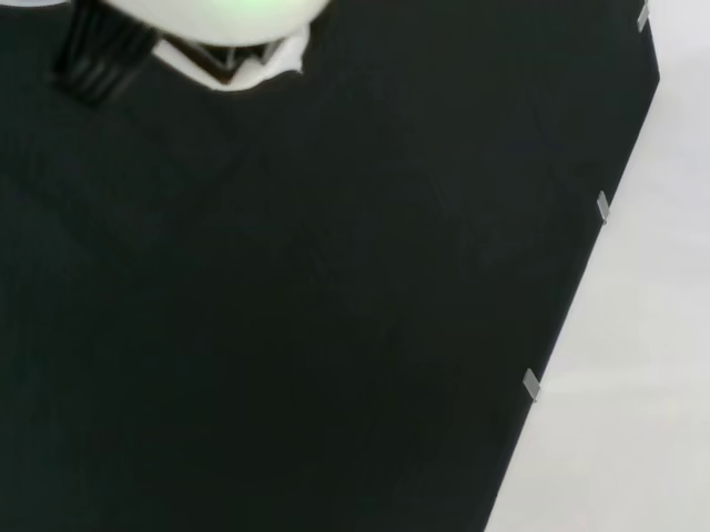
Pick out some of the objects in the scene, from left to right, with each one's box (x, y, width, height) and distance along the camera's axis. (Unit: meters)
1. metal clip: [523, 368, 18, 34], 0.780 m
2. metal clip: [597, 191, 13, 34], 0.908 m

